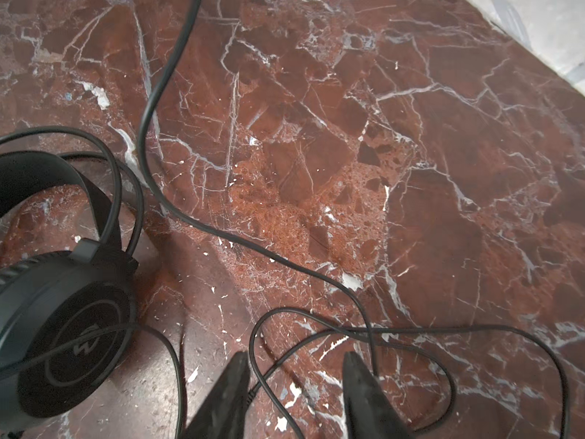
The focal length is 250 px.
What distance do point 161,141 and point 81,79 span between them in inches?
5.11

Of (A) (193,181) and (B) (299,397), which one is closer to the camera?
(B) (299,397)

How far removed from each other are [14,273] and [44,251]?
115 mm

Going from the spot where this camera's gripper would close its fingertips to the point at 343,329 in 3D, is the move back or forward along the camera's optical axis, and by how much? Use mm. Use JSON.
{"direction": "forward", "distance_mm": 128}

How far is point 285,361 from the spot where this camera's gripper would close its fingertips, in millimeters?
139

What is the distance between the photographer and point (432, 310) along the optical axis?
0.759 ft

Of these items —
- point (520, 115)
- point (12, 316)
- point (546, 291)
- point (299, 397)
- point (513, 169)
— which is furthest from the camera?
point (520, 115)

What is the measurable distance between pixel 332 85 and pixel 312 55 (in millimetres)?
49

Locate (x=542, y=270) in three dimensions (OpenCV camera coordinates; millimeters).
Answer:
(248, 48, 244)

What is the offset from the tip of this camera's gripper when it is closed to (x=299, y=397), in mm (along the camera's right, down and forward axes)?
(7, 90, 114)

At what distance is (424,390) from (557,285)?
166mm

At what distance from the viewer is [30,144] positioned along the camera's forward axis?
26.8 cm

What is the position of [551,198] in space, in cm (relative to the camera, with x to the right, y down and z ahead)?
(27.9, -2.1, 26.7)

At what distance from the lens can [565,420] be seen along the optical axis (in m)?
0.21

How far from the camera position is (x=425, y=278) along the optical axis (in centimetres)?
23.9

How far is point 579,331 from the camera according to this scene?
0.754 feet

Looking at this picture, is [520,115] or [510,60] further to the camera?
[510,60]

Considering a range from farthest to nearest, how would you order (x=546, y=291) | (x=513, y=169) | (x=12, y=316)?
(x=513, y=169) > (x=546, y=291) > (x=12, y=316)

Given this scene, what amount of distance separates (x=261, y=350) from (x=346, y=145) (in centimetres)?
21.5

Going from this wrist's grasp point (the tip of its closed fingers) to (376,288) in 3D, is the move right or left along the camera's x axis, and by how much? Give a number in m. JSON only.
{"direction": "right", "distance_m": 0.081}

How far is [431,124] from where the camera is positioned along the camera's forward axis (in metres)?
0.29

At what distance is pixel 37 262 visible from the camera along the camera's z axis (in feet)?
0.51

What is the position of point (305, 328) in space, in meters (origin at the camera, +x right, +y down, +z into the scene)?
(0.012, 0.093, 0.224)

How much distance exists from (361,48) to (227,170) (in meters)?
0.23

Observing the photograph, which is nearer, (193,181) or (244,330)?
(244,330)

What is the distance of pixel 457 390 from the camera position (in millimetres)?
213

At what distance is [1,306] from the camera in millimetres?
133
